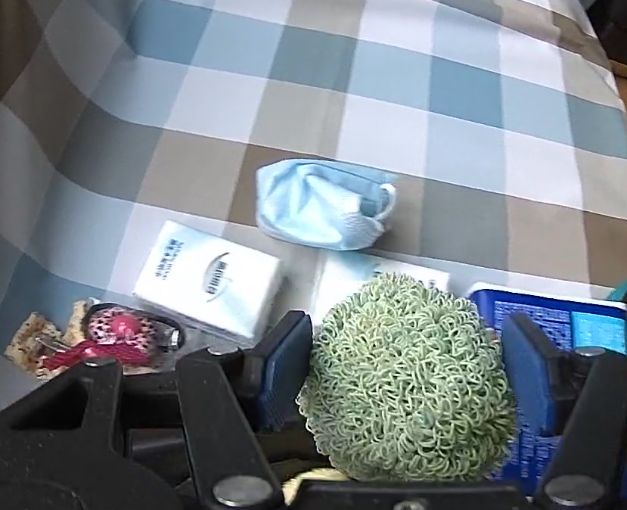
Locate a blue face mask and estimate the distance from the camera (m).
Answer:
(324,202), 0.299 m

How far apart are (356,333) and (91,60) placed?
33.5cm

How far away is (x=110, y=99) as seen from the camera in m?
0.39

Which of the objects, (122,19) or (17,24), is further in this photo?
(122,19)

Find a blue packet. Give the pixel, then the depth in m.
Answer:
(566, 319), 0.285 m

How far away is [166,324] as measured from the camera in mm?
315

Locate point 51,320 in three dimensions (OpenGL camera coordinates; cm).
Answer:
(-16.0, -4.2, -31.6)

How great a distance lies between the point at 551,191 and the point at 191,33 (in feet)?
1.03

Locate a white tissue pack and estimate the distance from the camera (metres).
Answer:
(209,278), 0.312 metres

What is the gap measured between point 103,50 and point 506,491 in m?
0.41

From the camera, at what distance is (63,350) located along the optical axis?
296 millimetres

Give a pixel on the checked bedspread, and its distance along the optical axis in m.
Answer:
(330, 1), 0.451 m

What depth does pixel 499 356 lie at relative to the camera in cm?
13.1

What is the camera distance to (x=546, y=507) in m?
0.06

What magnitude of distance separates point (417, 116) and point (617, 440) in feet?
1.22

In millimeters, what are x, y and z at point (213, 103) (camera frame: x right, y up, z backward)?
(-76, 109, -403)

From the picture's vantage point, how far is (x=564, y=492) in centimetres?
6.0

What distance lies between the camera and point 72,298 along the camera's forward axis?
327 millimetres

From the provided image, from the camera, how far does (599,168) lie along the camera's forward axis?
1.362ft

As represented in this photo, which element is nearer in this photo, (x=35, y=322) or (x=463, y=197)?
(x=35, y=322)

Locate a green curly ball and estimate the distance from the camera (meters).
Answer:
(410,380), 0.126 meters

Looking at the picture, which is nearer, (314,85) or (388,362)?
(388,362)
